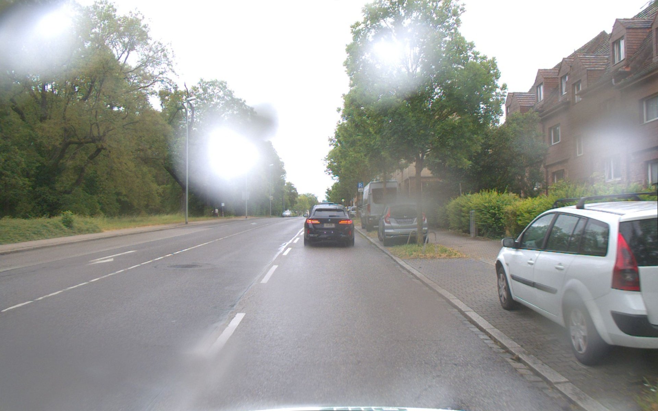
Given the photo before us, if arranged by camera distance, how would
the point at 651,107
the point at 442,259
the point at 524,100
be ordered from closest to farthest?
the point at 442,259
the point at 651,107
the point at 524,100

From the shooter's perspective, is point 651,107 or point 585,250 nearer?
point 585,250

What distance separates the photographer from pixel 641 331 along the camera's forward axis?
4.58m

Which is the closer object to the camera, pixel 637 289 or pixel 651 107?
pixel 637 289

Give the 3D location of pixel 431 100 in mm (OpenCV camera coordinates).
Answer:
(2985, -2975, 16913)

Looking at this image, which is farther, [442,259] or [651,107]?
[651,107]

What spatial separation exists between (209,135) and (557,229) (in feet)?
195

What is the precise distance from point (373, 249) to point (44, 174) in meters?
39.7

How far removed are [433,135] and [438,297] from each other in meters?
8.69

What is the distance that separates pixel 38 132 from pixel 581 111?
1456 inches

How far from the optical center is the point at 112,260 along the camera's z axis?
14976 mm

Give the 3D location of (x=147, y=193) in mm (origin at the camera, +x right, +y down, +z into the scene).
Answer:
(-15571, -663, 46038)

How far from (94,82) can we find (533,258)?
2018 inches

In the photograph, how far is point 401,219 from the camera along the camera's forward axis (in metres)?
20.1

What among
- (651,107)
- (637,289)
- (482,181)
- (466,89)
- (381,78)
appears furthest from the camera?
(482,181)

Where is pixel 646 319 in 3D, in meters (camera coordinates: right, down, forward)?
(2.58, 0.93, 4.58)

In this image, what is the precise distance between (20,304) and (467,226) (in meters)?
19.2

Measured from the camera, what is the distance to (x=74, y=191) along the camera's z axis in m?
49.6

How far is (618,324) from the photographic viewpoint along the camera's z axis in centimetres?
487

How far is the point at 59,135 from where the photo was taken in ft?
137

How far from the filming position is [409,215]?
2009cm

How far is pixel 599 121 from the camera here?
27.8 meters

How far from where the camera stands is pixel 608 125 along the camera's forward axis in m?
26.9
